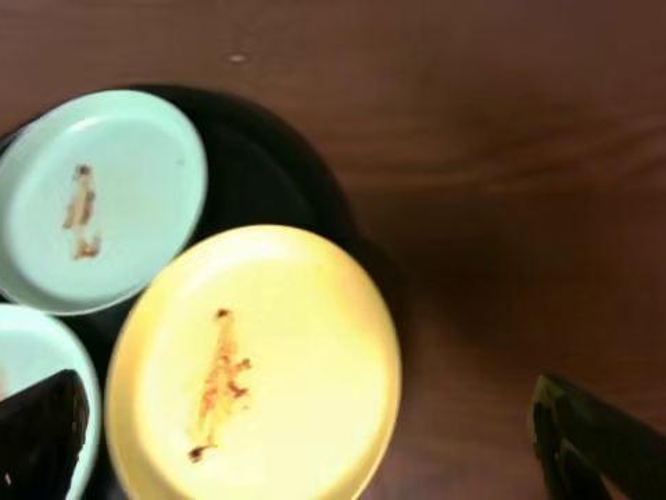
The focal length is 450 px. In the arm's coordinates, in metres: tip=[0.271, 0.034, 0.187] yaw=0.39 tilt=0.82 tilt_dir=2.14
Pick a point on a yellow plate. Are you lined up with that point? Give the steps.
Yellow plate: at (278, 346)
Spot straight below the gripper: (359, 421)
Error right in the image: about -0.049 m
Error up in the image: about 0.043 m
Image right, in the arm's axes = (cos(yaw), sin(yaw)) = (cos(0.39), sin(0.39)) = (0.925, 0.380)
Image up, in the arm's axes = (-sin(yaw), cos(yaw)) = (-0.380, 0.925)
Move = error right * image right + error up * image up = -0.049 * (0.925, 0.380) + 0.043 * (-0.380, 0.925) = (-0.062, 0.021) m
Goal = tip + move = (0.271, 0.034) + (-0.062, 0.021) = (0.209, 0.055) m
Length of the move = sqrt((-0.062)^2 + 0.021^2) = 0.065 m
Lined up (within 0.02 m)? 0.065 >= 0.02, so no
